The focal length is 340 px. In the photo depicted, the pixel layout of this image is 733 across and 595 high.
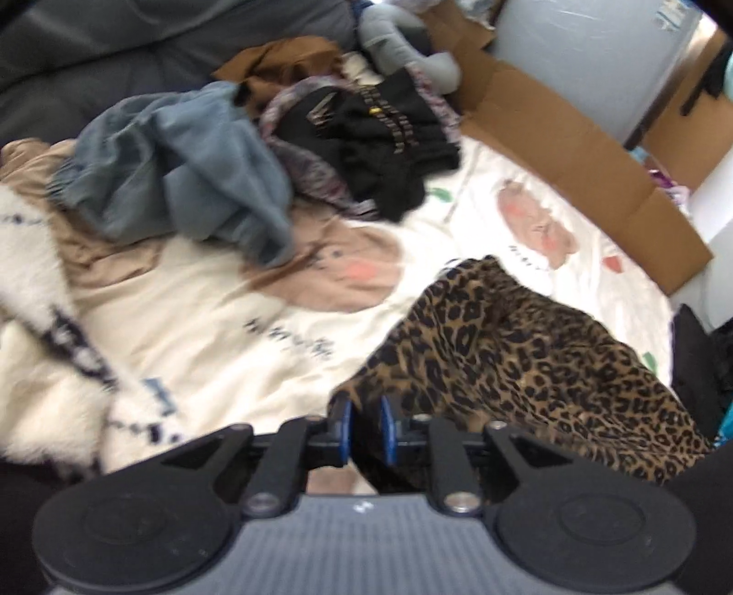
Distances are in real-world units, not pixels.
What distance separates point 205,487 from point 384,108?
0.612 metres

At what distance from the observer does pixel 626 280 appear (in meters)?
0.599

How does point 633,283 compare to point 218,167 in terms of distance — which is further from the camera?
point 633,283

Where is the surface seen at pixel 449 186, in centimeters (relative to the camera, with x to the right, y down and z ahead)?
(14.8, -24.9, 56.0)

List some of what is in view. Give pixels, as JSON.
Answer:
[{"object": "leopard-print garment", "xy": [527, 357]}]

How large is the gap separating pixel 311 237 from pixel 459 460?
382 mm

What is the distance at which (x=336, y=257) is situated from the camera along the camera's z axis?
422 millimetres

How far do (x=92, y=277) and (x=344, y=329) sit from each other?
0.305m

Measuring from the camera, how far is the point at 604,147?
22.75 inches

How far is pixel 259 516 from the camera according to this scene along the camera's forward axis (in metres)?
0.055

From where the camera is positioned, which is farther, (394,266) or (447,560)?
(394,266)

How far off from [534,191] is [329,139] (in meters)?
0.474

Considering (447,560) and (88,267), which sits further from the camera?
(88,267)

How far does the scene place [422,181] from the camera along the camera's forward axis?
0.524 m

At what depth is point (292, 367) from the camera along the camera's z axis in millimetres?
340

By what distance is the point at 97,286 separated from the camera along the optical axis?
29.9 centimetres

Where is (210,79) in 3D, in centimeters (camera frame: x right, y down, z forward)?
(-25.8, -40.9, 41.4)

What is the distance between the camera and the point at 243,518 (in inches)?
2.20
